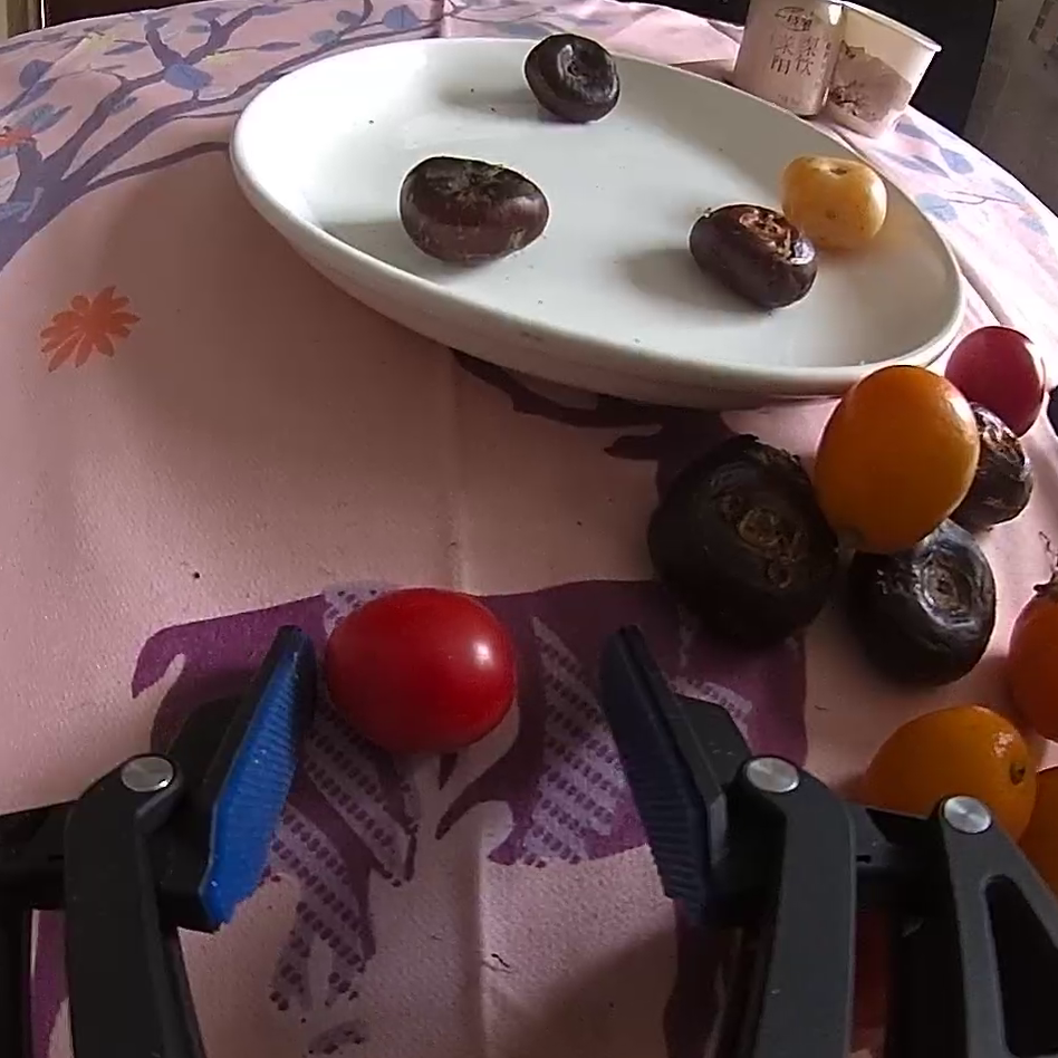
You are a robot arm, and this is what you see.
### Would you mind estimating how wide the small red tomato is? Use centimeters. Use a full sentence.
Side to side, the width of the small red tomato is about 3.1 centimeters.

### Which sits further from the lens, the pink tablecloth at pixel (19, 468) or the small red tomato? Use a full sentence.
Seen from the camera, of the small red tomato and the pink tablecloth the further one is the pink tablecloth.

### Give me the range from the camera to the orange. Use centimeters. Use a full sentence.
The scene depth at the orange is 11.2 centimeters.

